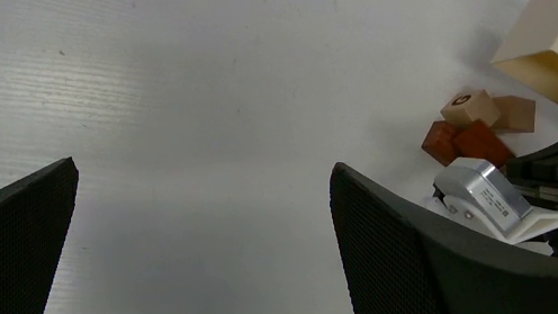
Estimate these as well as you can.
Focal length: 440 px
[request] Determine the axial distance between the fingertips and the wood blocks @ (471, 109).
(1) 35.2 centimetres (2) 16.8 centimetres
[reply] (2)
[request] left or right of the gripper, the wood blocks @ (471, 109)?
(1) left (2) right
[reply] (2)
